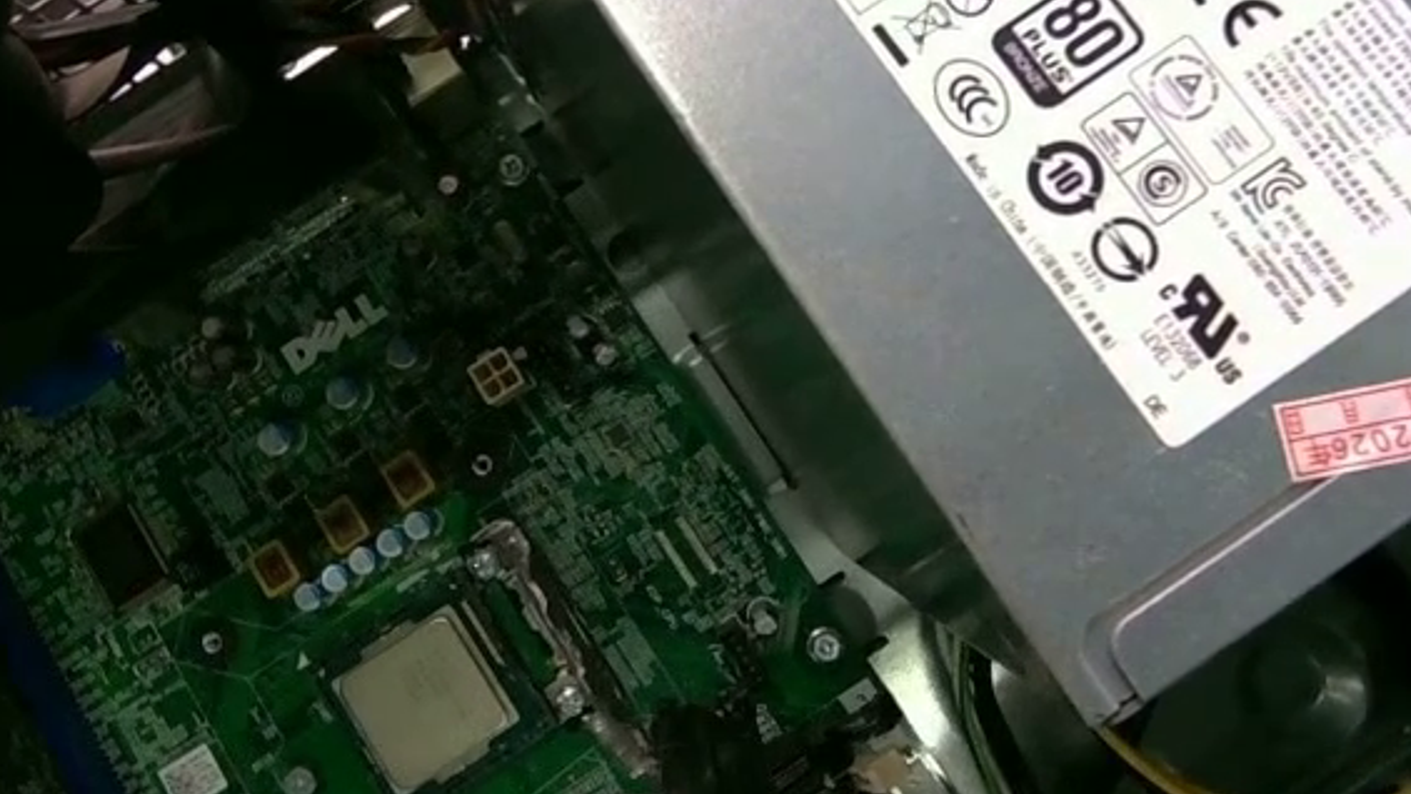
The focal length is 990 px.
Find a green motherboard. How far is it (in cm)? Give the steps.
Position in the image: (373, 563)
Opposite edges: (112, 762), (687, 391)
Size in the image = √((687 - 112)² + (762 - 391)²) = 684 px
Real size ≈ 15.8 cm
Depth = focal length × real size / size in the image = 990 × 15.8 / 684 = 22.9 cm
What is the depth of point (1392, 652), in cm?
22.3
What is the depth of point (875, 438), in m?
0.096
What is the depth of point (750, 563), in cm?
22.5
